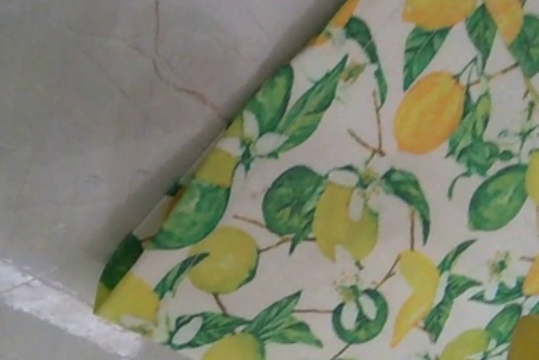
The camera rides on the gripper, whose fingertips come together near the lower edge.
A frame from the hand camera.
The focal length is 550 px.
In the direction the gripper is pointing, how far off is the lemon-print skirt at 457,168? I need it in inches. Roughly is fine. 3
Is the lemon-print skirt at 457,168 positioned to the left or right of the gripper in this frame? right
